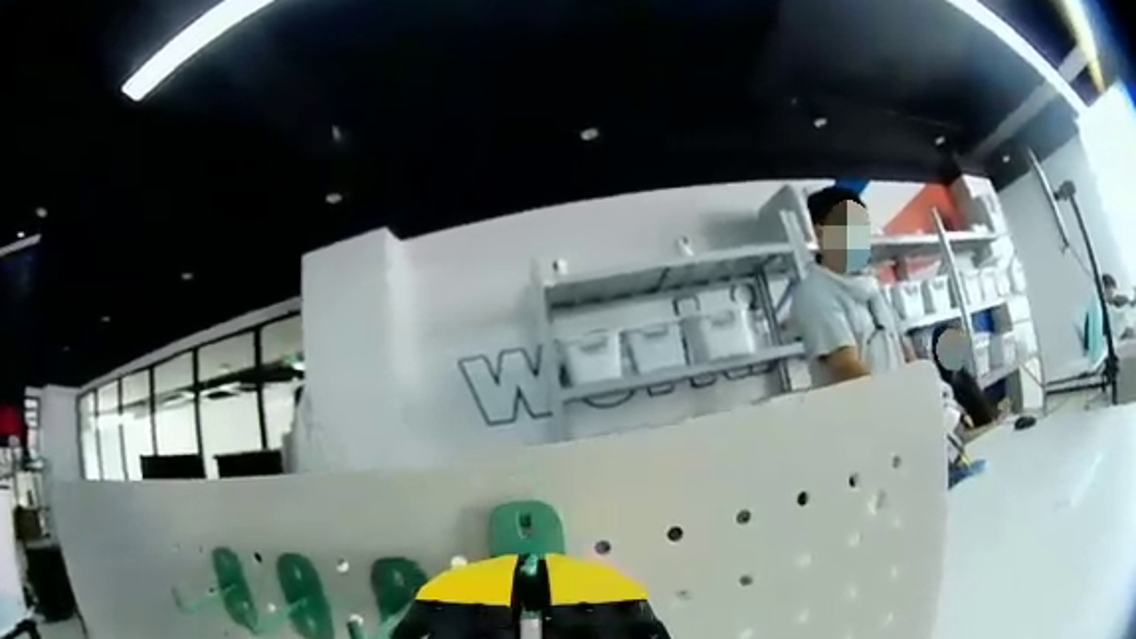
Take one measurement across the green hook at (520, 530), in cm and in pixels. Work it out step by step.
True span ≈ 2.5 cm
Edge pixels: (487, 530), (563, 530)
Apparent span = 563 − 487 = 76 px
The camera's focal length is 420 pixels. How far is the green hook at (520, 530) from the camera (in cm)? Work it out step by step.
Distance from the camera = focal length × true span ÷ apparent span = 420 × 2.5 ÷ 76 = 13.8 cm
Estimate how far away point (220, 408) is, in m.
3.493
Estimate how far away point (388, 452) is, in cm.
244.8
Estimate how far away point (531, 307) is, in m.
2.727
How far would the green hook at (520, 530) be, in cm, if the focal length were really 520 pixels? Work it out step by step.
Distance from the camera = focal length × true span ÷ apparent span = 520 × 2.5 ÷ 76 = 17.1 cm
